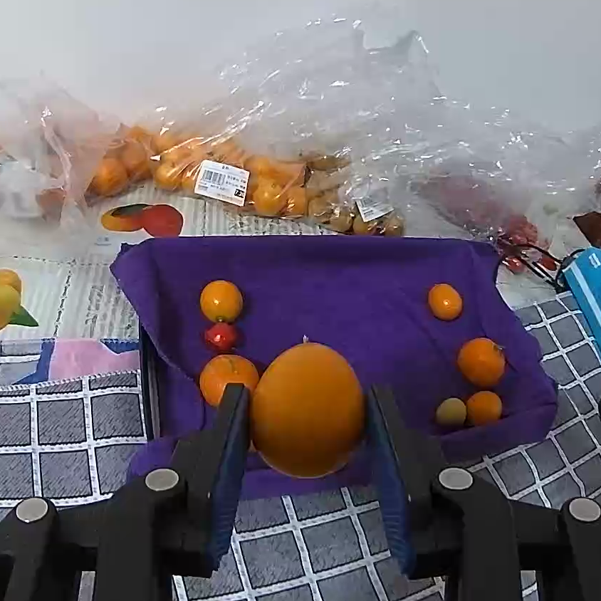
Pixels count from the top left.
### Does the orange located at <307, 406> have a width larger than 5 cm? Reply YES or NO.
NO

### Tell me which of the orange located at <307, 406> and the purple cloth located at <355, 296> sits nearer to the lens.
The orange

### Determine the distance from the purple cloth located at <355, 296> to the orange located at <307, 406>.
About 30.6 cm

